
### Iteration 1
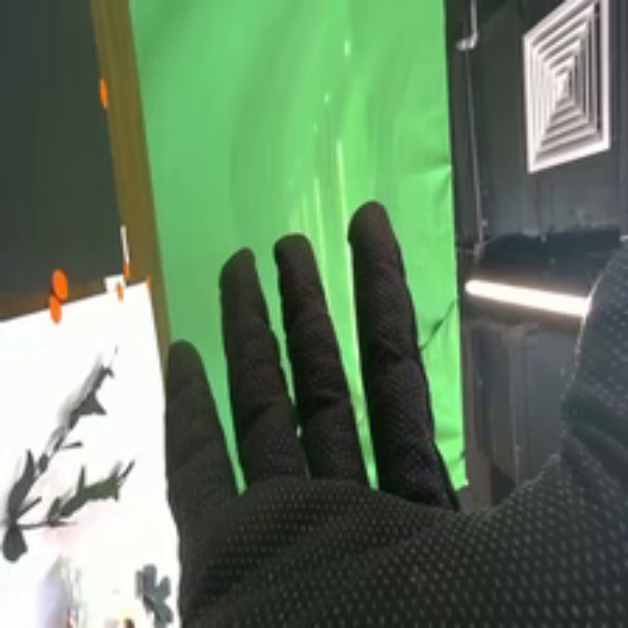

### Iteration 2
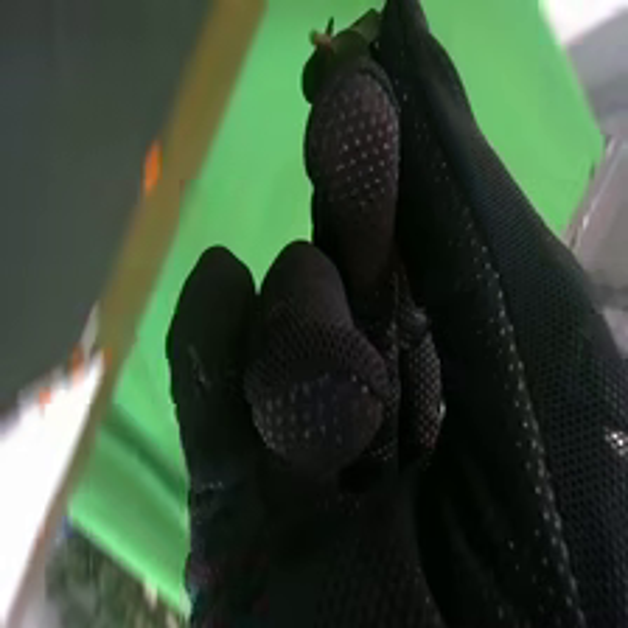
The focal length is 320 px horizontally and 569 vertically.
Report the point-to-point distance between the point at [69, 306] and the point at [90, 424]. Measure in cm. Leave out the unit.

17.0

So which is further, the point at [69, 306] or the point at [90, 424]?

point at [90, 424]

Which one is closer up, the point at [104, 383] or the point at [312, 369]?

point at [312, 369]

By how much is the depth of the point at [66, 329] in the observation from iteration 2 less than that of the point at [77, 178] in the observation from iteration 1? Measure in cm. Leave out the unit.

4.6

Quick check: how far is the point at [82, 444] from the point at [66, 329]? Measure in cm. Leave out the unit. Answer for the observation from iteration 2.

16.4

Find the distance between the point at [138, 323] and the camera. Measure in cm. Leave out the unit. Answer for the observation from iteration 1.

35.2

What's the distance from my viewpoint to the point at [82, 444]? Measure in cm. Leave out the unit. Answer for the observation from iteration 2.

34.7

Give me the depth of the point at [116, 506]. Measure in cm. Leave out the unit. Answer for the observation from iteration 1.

28.1

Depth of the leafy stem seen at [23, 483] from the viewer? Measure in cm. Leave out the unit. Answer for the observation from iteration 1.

19.5

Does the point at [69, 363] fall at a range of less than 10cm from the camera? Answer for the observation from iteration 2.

no

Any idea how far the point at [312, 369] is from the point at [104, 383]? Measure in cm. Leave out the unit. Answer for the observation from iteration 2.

36.0

